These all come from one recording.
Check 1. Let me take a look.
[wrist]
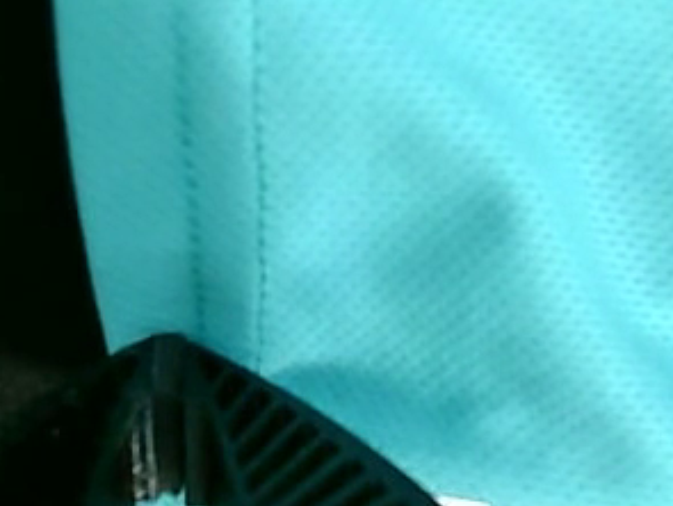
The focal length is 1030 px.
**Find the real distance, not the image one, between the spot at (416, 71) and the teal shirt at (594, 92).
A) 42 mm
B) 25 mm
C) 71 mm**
B)

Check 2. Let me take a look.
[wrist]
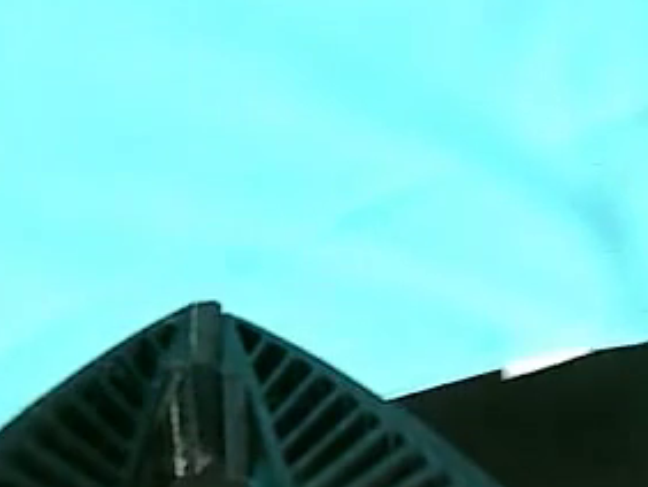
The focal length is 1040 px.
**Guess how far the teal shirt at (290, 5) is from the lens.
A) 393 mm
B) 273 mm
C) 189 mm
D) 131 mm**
C)

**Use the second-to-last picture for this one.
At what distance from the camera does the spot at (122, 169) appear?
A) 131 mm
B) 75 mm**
A)

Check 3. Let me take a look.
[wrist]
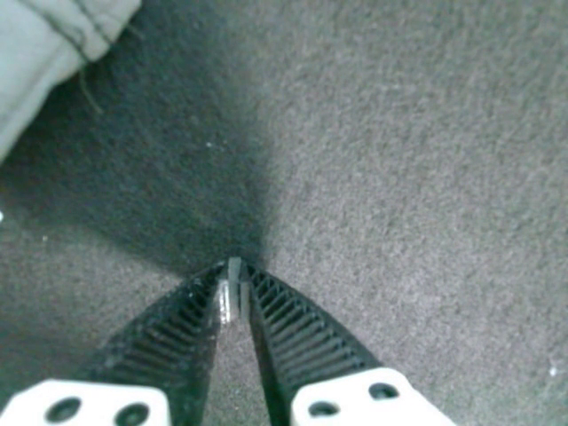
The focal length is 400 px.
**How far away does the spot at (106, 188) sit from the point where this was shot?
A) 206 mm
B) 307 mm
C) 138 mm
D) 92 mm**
C)

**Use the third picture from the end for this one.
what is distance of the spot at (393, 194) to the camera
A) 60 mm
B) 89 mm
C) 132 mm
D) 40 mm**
C)

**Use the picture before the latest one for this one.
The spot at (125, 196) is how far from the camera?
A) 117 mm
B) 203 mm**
B)

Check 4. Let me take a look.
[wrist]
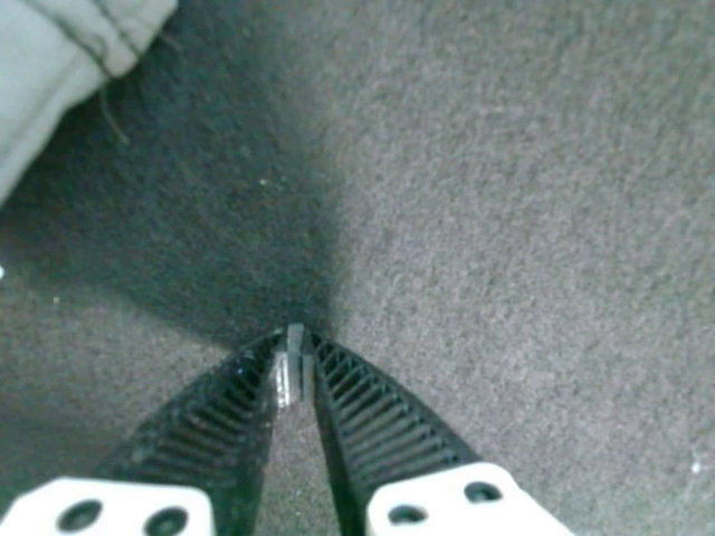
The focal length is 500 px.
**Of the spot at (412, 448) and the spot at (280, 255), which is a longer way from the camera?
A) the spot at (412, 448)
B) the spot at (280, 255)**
B)

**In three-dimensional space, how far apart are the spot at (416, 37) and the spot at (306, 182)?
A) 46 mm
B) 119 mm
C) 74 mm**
A)

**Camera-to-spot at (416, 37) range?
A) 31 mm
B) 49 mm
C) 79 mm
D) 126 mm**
D)

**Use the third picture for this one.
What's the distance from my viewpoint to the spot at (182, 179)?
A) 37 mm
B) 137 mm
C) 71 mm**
B)

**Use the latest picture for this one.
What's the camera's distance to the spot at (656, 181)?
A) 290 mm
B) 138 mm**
B)

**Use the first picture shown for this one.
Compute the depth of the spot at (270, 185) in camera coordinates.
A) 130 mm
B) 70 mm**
A)

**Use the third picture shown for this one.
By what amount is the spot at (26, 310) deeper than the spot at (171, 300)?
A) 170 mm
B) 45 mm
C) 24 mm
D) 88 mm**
B)

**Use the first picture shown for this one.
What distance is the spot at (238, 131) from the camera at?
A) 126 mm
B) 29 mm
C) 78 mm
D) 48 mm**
A)

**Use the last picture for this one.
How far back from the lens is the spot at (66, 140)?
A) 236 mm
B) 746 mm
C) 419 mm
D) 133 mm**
D)

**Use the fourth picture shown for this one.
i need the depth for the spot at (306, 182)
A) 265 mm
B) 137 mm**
B)

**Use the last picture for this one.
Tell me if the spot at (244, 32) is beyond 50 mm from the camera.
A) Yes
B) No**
A)

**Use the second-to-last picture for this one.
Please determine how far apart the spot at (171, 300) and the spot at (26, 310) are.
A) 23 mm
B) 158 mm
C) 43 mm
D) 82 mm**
D)

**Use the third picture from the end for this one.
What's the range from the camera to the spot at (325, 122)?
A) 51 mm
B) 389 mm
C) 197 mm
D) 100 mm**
C)

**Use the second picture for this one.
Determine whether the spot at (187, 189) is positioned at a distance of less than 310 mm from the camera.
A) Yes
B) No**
A)

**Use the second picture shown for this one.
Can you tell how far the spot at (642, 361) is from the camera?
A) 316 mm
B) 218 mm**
B)

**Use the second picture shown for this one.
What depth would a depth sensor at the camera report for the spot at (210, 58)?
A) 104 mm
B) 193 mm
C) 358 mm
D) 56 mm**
B)

